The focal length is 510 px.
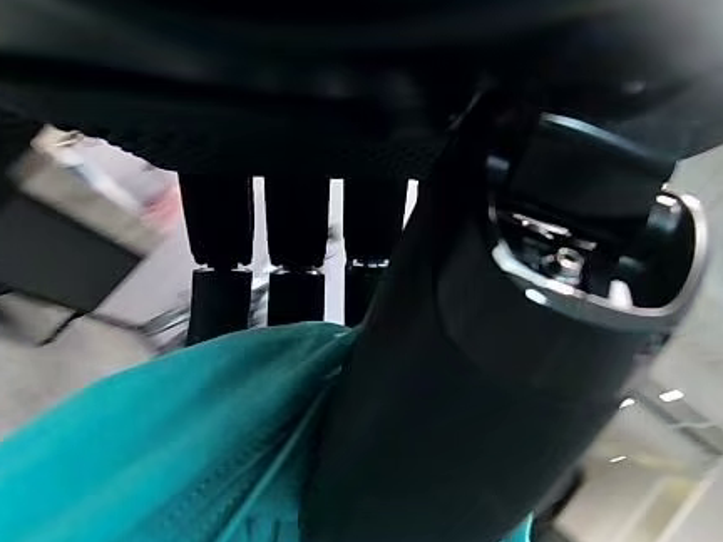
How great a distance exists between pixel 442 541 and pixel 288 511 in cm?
2.7

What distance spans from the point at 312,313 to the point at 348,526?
6.9 centimetres

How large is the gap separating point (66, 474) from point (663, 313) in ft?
0.298

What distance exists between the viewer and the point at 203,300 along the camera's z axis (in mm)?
144

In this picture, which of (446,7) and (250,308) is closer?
(446,7)

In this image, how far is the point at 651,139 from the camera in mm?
70

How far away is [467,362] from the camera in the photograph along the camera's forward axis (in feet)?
0.222

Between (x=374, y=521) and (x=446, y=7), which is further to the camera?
(x=374, y=521)

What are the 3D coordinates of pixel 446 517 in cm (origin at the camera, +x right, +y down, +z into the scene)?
(1.3, 3.8, 7.9)

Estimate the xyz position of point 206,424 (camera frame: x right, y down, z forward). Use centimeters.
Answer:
(-2.7, 2.7, 8.8)

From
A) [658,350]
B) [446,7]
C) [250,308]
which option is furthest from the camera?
[250,308]

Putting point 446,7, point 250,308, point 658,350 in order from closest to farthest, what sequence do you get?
point 446,7 → point 658,350 → point 250,308

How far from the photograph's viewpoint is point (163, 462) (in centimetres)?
8.0

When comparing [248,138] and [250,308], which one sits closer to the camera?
[248,138]

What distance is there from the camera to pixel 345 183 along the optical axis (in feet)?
0.406

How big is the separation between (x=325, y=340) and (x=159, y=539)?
1.74 inches

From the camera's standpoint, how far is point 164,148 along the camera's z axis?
87mm

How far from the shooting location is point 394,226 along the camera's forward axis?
0.137 meters

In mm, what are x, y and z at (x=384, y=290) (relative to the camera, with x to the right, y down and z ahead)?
(3, 3, 77)

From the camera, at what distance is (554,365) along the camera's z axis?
67 mm

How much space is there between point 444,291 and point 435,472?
28mm

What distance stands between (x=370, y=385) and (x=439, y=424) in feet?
0.040

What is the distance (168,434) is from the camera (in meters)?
0.085
